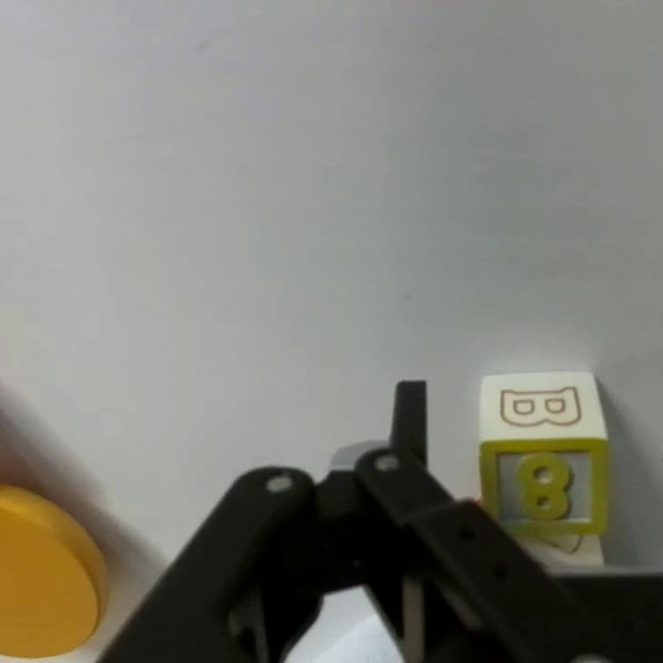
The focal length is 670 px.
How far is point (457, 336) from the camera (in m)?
0.18
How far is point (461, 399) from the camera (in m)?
0.19
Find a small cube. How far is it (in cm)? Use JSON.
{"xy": [545, 438], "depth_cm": 15.3}
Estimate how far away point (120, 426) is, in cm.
20.8
